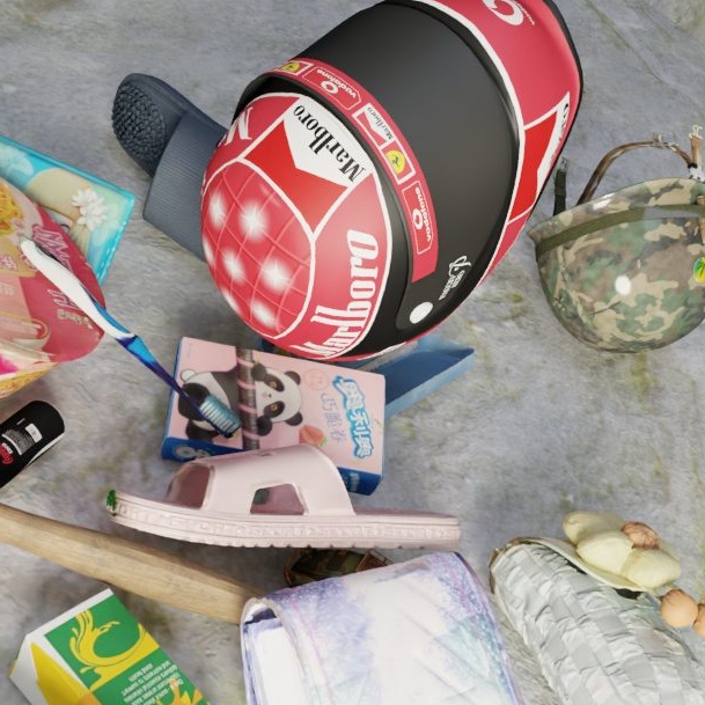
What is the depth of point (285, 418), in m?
0.737
